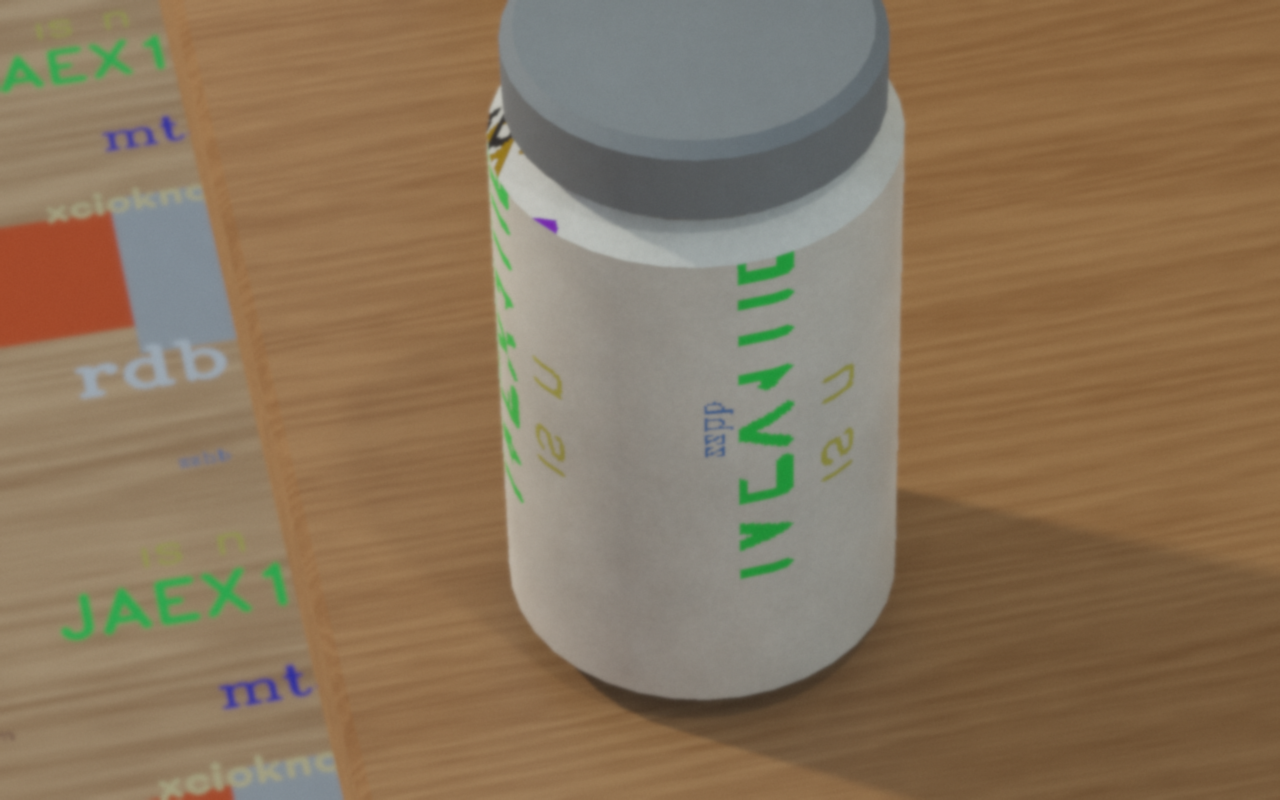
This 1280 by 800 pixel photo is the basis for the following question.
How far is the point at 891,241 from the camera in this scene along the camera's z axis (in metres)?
0.724

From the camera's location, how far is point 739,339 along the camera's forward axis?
2.336 feet

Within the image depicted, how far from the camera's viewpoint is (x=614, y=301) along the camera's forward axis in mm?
710

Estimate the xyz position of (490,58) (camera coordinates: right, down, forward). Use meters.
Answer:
(-0.027, -0.061, 0.887)

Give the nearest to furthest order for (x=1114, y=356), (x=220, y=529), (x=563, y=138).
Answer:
(x=563, y=138) → (x=1114, y=356) → (x=220, y=529)

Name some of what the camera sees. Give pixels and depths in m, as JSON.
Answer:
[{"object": "jar", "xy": [698, 332], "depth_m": 0.710}]

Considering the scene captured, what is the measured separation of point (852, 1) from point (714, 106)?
3.1cm

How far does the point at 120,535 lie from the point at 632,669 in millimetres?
1226

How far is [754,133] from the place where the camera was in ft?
2.271

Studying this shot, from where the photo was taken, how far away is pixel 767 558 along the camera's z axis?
2.443ft

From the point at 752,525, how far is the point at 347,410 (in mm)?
107

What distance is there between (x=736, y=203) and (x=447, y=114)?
186 mm

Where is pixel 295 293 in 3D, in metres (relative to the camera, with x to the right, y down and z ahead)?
(-0.059, -0.018, 0.842)

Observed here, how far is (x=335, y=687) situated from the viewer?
2.550ft

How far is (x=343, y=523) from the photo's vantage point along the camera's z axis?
2.630ft

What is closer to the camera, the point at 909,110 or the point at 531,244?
the point at 531,244

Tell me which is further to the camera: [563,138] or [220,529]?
[220,529]

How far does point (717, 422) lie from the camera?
0.723m
